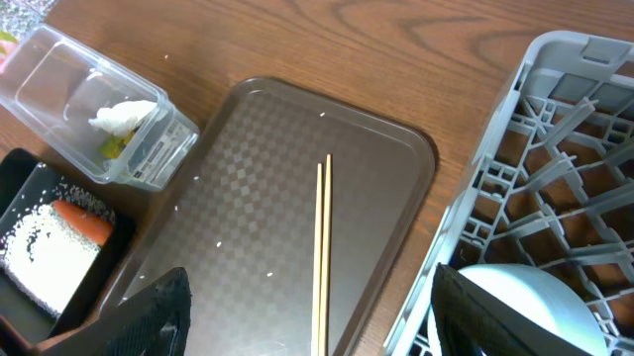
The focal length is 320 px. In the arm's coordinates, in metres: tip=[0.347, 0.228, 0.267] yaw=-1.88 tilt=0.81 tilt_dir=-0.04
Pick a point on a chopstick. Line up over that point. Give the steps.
Chopstick: pixel (324, 188)
Spot straight below the gripper: (382, 292)
Offset right in the picture ≈ -0.061 m
Offset up in the picture ≈ 0.120 m
Picture right, in the arm's axes = (cos(yaw), sin(yaw)) = (cos(-1.88), sin(-1.88)) = (-0.304, -0.953)
Picture up, in the arm's axes = (-sin(yaw), cos(yaw)) = (0.953, -0.304)
Move = offset right × picture right + offset up × picture up = -0.061 × (-0.304, -0.953) + 0.120 × (0.953, -0.304) = (0.133, 0.022) m
New position = tip + move = (0.347, 0.228) + (0.133, 0.022) = (0.480, 0.250) m
Length of the move = √(0.133² + 0.022²) = 0.135 m
Already lined up (within 0.02 m)? 0.135 ≥ 0.02, so no
